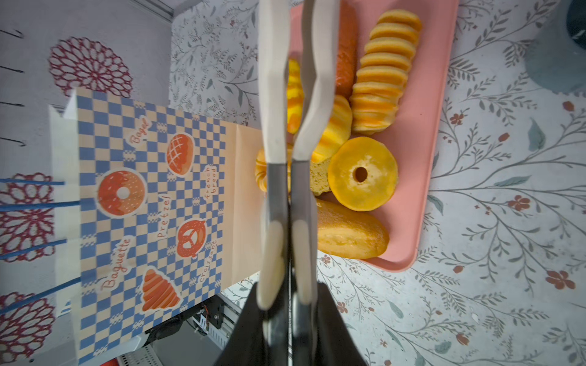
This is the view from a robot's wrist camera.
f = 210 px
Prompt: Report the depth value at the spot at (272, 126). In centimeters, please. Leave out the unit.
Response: 6.5

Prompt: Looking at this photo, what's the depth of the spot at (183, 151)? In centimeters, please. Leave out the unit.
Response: 28.9

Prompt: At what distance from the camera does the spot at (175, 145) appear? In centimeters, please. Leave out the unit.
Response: 28.0

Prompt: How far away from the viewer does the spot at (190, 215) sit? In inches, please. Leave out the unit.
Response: 12.0

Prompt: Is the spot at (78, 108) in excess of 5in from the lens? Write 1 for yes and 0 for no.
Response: 1

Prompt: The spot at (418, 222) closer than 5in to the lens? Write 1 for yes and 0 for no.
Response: 0

